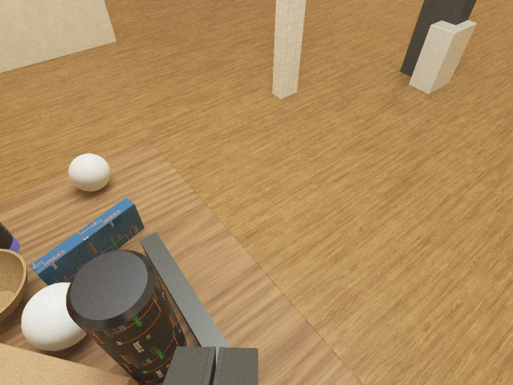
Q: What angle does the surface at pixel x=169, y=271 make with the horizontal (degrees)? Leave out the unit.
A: 0
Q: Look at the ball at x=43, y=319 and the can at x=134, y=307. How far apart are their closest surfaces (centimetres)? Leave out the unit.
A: 3.3
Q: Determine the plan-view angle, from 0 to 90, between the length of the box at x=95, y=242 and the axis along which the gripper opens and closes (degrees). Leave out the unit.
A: 52
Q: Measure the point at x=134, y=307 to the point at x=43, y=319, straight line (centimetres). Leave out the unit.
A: 13.0
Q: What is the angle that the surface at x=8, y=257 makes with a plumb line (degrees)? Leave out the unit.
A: 23
